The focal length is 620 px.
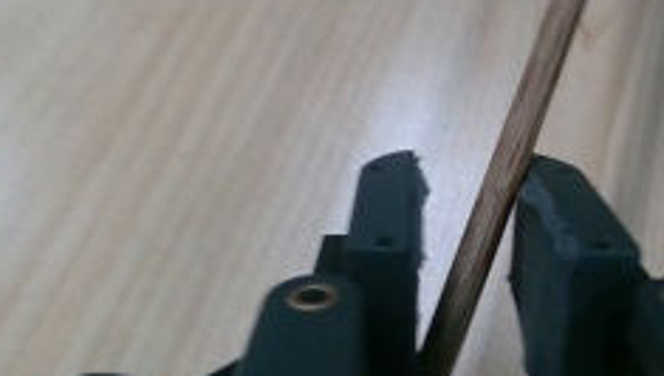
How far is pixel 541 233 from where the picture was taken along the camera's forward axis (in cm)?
8.6

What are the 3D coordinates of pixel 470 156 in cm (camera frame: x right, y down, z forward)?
(3.7, -0.8, 16.0)

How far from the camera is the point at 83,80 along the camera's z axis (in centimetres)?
21.3

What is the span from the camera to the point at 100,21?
22.6 cm

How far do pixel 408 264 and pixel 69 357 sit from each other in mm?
115

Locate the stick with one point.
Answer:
(535, 89)

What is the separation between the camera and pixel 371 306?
0.08m

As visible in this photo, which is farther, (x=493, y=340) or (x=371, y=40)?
(x=371, y=40)

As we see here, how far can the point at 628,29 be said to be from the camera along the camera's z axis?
0.17 m

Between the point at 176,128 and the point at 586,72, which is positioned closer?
the point at 586,72

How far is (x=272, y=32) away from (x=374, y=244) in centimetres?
13.7

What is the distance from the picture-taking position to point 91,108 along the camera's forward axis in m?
0.20

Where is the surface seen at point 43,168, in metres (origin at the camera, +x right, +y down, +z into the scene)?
(-0.084, -0.006, 0.197)

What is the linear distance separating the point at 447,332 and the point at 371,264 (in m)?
0.02

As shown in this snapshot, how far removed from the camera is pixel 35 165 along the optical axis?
19.8 cm

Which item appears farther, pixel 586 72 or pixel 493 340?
pixel 586 72

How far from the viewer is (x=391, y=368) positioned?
8.3 centimetres

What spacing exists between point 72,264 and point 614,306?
146mm
